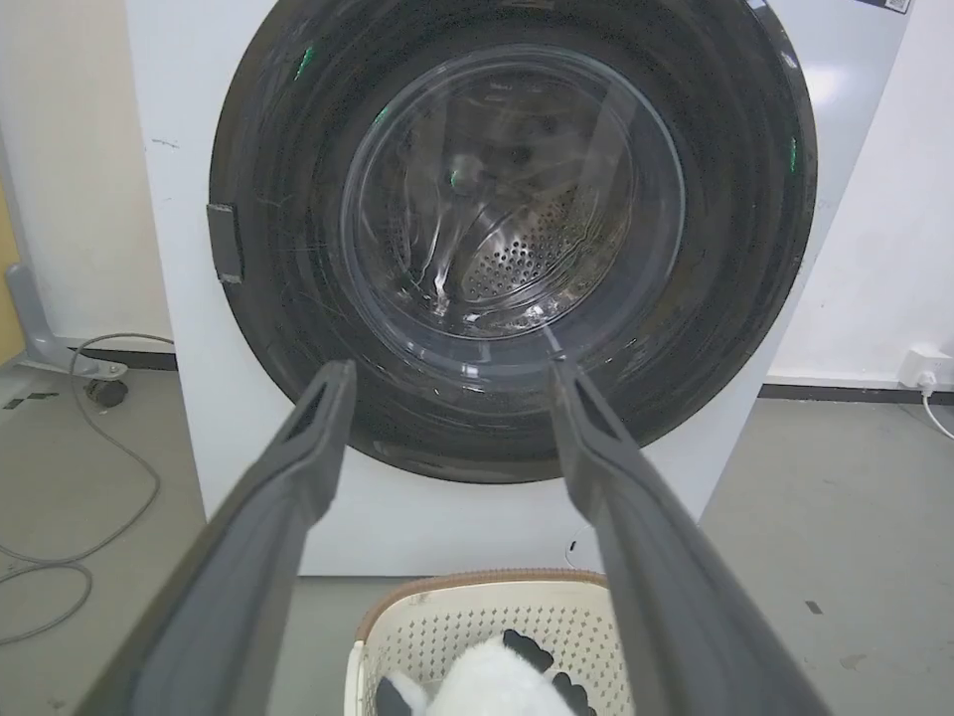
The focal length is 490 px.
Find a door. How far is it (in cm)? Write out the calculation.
Pixel: (724, 199)
Edge pixels: (212, 242), (805, 242)
Apparent size = 805 - 212 = 593 px
Actual size ≈ 48.4 cm
Depth = focal length · actual size / apparent size = 490 · 48.4 / 593 = 40.0 cm
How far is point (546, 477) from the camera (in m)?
0.523
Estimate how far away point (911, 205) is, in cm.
97.6
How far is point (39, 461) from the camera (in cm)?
78.9
